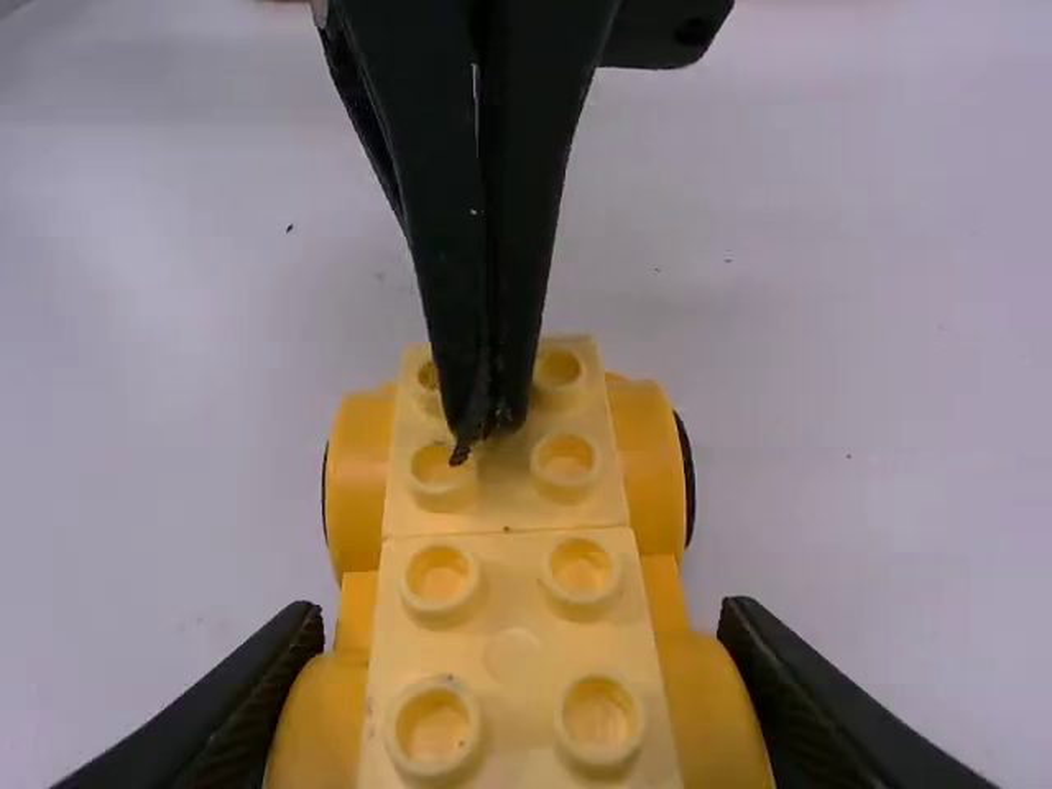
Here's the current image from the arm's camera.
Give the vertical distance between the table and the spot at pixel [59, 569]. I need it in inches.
0.0
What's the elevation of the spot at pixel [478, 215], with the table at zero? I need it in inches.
2.8
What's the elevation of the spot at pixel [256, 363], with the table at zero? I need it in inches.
0.0
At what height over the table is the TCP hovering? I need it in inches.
0.7
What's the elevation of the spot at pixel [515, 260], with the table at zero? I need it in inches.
2.7
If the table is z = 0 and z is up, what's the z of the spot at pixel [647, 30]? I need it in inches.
2.7
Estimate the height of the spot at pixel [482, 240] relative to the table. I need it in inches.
2.7
